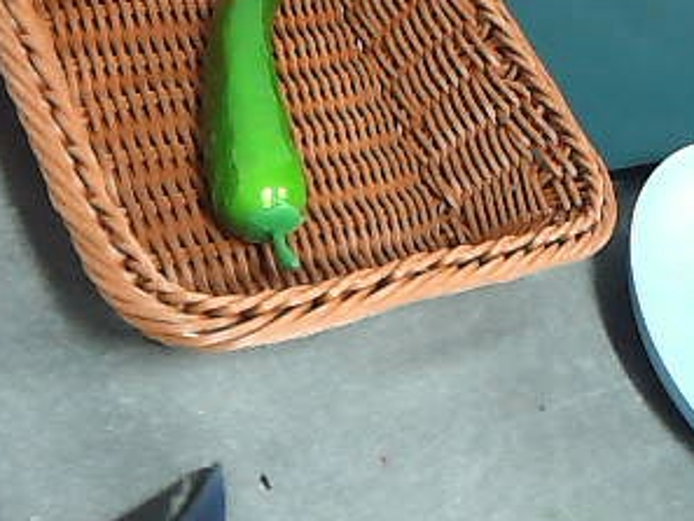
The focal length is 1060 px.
Report the depth difference of the pepper seen at column 248, row 110 with respect to the basket seen at column 372, row 286.
Options: 1 inch | 2 inches
Answer:
2 inches
what is distance between the spot at column 575, row 508 and the pepper seen at column 248, row 110
Options: 4 inches | 7 inches | 26 inches | 14 inches
Answer:
7 inches
Which is nearest the camera out of the spot at column 281, row 8 and the desk seen at column 417, row 515?
Options: the spot at column 281, row 8 | the desk seen at column 417, row 515
Answer:
the desk seen at column 417, row 515
distance camera the spot at column 80, row 414
Options: 13 inches | 62 inches | 29 inches
Answer:
13 inches
